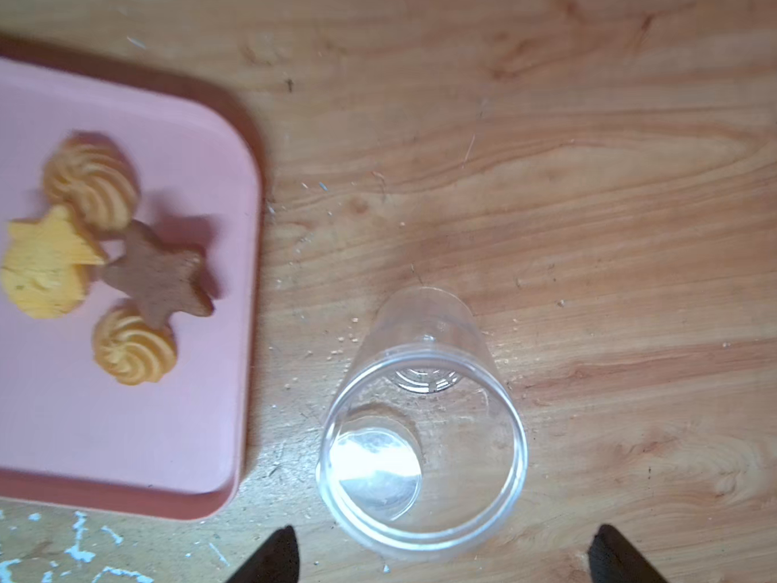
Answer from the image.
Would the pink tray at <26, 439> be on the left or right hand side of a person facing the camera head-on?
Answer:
Right.
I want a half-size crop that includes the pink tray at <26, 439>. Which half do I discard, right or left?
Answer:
Right.
